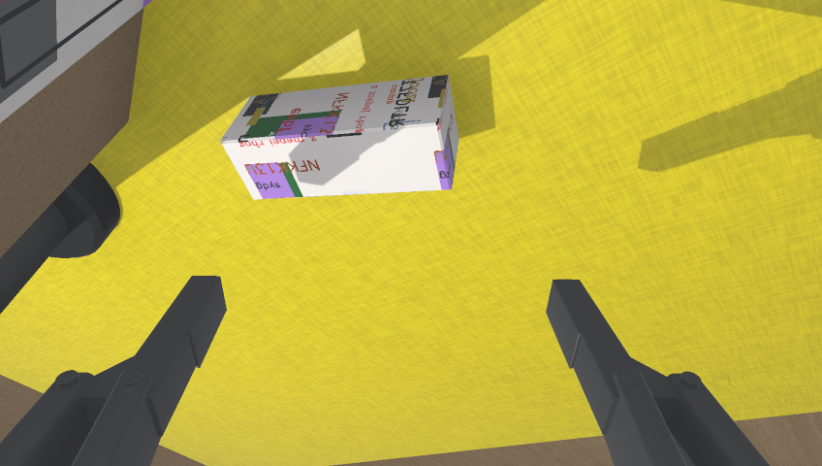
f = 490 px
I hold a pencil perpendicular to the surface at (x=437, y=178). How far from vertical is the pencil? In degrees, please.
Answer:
0
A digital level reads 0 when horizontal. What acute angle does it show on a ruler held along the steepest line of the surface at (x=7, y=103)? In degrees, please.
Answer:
90
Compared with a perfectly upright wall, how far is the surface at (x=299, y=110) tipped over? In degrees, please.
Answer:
0
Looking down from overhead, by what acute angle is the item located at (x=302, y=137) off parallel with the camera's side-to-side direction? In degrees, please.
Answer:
12
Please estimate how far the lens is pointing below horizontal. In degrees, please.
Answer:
42
